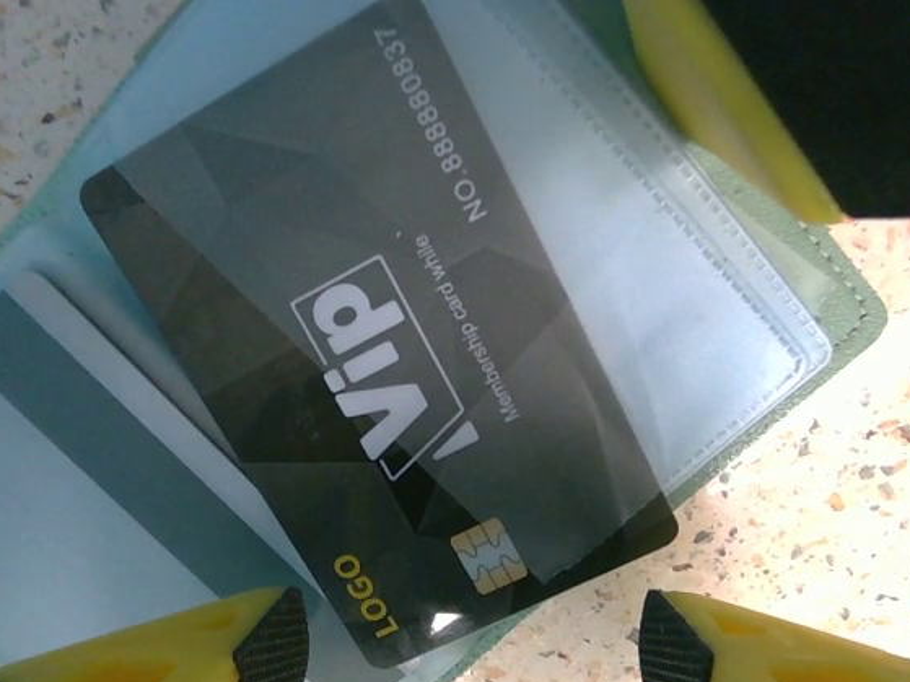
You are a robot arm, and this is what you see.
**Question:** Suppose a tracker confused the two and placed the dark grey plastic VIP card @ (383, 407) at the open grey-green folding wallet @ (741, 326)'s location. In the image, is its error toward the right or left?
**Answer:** right

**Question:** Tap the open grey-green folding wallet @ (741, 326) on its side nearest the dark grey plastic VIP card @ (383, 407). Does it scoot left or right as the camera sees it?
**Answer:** right

